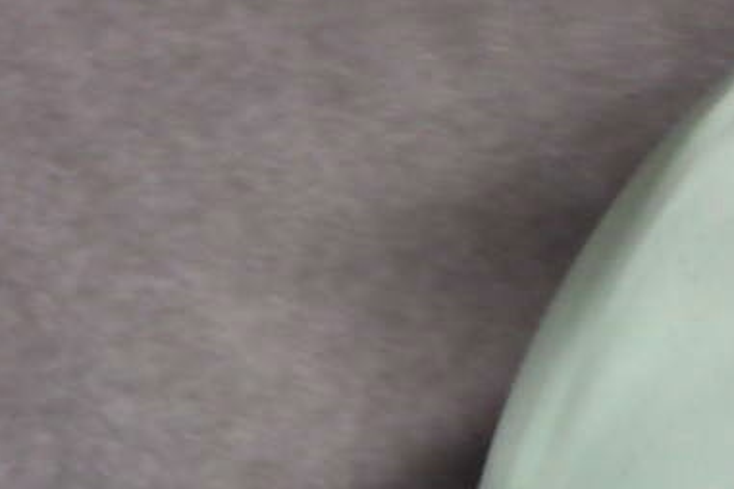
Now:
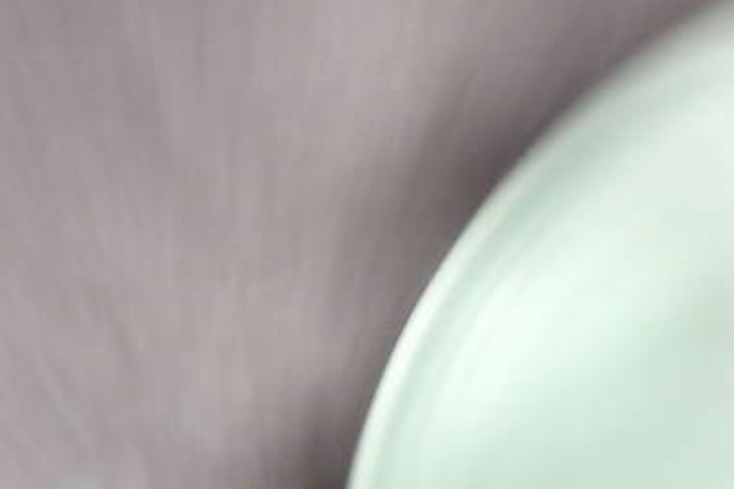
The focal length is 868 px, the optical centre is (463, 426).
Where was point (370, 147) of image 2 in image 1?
[272, 137]
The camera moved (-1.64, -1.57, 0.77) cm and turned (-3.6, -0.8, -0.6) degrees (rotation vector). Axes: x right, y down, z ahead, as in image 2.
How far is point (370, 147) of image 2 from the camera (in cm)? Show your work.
Same point in image 1: (272, 137)
Lens distortion: small
With the camera's turn undone = (272, 137) rotated by (3.6, 0.8, 0.6) degrees = (284, 74)
Disparity in x = 284 - 370 = -86 px
Pixels from centre = 284 - 463 = -179 px
Depth = (focal length * move right - pixels from centre * move ahead) / disparity = (868 * (-1.64) - (-179) * 0.77) / (-86) = (-1423.52 - (-137.83)) / (-86) = -1285.69 / (-86) = 14.9 cm
